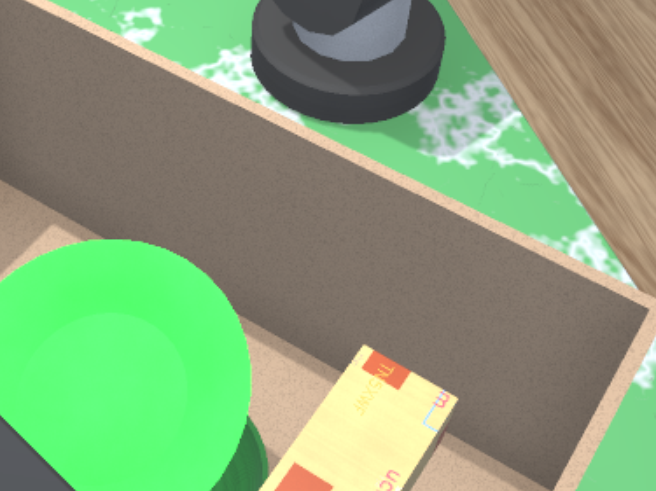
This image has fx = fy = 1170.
> Hey, which is nearer the camera, the spot at pixel <298, 109> or the spot at pixel <153, 180>?
The spot at pixel <153, 180>.
> Need depth of the plate at <112, 376> from the camera.
569 millimetres.
> what depth is the spot at pixel <289, 231> at
600 millimetres.
